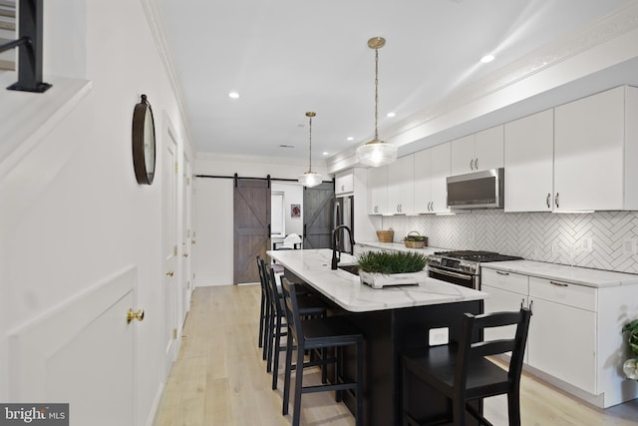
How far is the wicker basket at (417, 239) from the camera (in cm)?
498.0
